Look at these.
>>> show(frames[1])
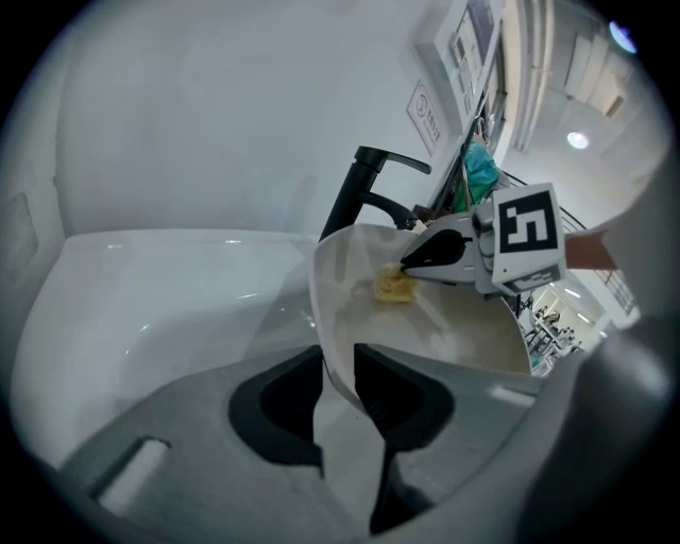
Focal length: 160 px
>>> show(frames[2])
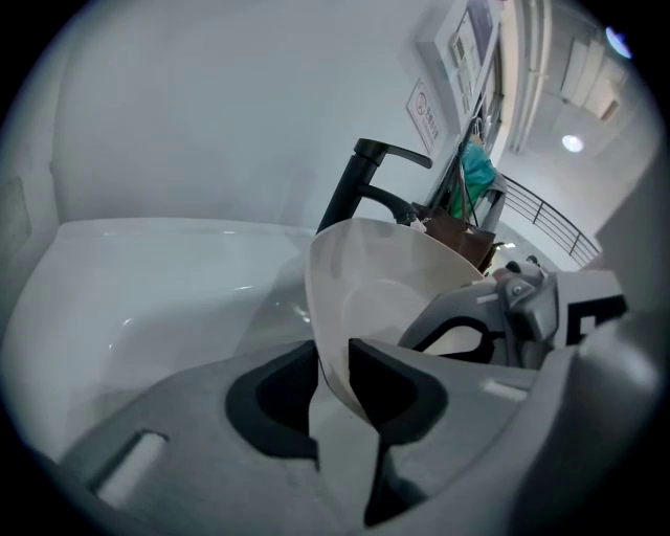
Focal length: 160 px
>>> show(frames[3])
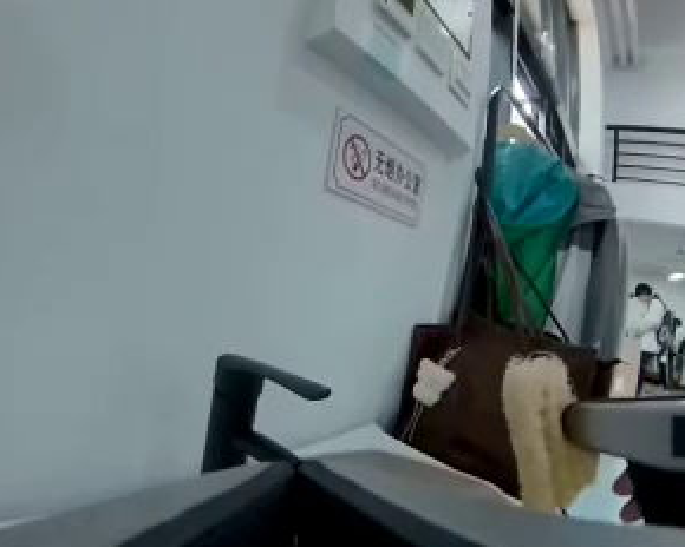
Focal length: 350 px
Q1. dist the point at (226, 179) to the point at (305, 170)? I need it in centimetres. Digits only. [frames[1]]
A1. 12.4

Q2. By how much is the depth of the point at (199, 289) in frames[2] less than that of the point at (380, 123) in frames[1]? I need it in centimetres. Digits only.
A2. 15.4

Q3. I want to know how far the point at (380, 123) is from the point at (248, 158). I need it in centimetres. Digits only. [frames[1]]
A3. 28.2

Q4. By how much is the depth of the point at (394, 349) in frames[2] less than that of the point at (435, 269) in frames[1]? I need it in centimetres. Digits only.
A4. 10.6

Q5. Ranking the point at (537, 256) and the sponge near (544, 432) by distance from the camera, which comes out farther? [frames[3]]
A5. point at (537, 256)

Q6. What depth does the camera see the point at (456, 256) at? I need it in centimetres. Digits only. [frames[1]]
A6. 16.9

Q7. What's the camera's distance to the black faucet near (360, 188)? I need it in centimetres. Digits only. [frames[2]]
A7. 19.4

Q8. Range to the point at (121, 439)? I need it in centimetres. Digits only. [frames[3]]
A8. 28.9

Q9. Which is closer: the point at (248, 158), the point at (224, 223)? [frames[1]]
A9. point at (248, 158)

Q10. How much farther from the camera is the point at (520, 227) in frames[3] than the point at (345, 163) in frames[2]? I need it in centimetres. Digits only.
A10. 51.4

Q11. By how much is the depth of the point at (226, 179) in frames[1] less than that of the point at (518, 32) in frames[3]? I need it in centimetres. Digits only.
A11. 155.1

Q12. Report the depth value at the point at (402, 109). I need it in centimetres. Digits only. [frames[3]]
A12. 56.5

